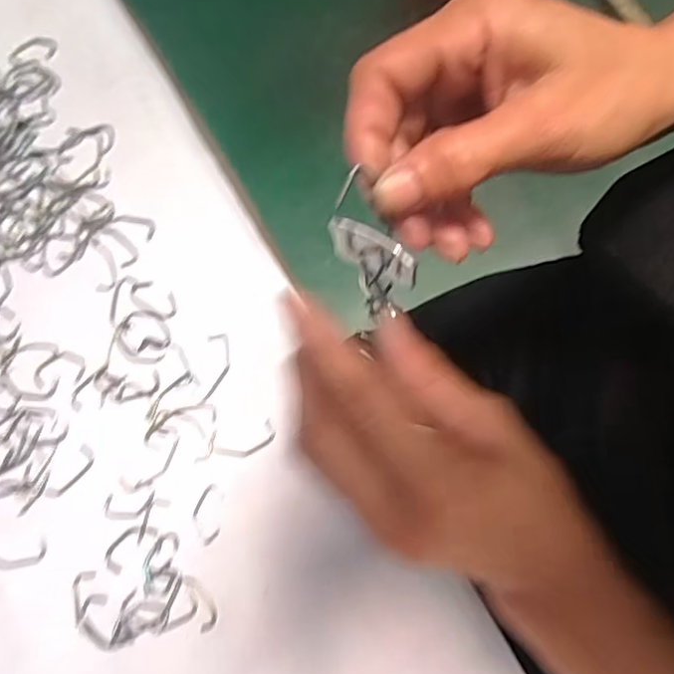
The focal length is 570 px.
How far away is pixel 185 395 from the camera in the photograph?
334 mm

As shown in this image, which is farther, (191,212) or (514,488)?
(191,212)

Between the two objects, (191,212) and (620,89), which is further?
(191,212)

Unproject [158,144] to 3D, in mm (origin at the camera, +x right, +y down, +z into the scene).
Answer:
(-117, -125, 382)

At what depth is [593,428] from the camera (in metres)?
0.309

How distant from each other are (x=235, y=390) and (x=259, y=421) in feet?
0.077

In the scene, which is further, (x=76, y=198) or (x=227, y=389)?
(x=76, y=198)

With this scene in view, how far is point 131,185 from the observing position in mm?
373

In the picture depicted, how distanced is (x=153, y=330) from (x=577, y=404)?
0.252 m

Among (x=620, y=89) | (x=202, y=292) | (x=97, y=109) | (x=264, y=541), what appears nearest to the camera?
(x=620, y=89)

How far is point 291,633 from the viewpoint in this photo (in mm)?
298

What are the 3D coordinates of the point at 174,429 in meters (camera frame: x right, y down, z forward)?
(-0.093, 0.054, 0.330)

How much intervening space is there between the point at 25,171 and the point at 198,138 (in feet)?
0.369

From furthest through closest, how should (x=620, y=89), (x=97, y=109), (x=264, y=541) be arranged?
(x=97, y=109) → (x=264, y=541) → (x=620, y=89)

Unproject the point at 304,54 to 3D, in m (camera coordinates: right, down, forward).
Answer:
(-0.073, -0.635, 1.310)

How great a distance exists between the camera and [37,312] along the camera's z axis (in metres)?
0.351

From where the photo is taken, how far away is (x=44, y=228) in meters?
0.365

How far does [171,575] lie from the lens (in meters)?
0.308

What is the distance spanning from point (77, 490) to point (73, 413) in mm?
44

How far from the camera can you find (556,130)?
175 millimetres

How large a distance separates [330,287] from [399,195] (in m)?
0.973

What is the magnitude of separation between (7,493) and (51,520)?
0.030 m

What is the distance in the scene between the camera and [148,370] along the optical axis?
338mm
